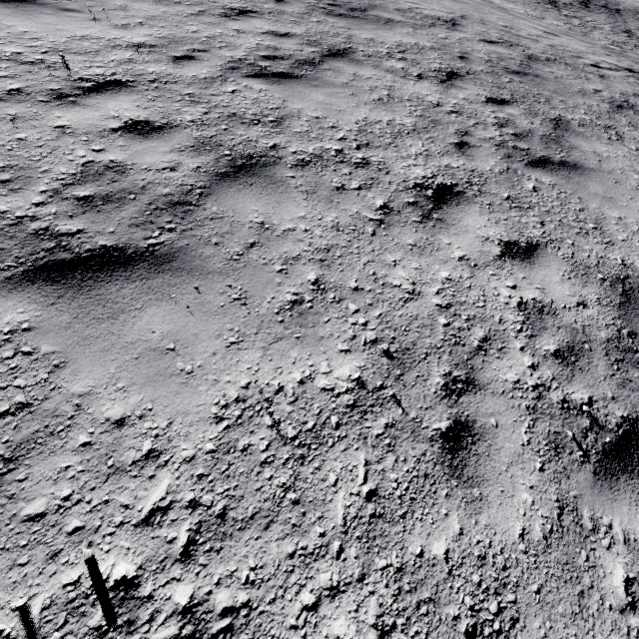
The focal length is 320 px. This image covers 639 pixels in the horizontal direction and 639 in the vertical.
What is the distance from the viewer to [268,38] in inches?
219

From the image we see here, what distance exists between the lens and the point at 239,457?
1.80 m

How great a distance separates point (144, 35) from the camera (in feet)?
15.8

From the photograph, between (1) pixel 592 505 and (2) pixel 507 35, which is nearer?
(1) pixel 592 505

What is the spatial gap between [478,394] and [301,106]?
13.6 feet

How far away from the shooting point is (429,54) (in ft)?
21.5

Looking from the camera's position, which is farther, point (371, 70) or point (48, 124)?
point (371, 70)

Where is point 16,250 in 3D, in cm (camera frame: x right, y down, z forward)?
(-217, -50, 229)

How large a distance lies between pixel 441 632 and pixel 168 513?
1430 mm

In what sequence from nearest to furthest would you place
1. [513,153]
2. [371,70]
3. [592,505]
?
[592,505]
[513,153]
[371,70]

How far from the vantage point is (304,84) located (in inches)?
184

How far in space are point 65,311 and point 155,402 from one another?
3.02ft

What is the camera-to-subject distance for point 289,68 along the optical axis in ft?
16.2

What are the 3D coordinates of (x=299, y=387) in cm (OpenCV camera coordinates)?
(-13, 45, 208)

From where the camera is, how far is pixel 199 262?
99.0 inches

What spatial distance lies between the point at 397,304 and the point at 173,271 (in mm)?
1781

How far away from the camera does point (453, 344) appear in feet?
8.11

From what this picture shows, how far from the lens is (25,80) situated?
11.6 ft

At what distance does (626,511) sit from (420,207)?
9.59 feet

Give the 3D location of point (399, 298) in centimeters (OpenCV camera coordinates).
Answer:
(67, -18, 266)

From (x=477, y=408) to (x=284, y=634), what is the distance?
5.47ft

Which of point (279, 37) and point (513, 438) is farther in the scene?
point (279, 37)

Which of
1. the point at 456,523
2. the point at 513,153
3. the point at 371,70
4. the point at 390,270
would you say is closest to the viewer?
the point at 456,523
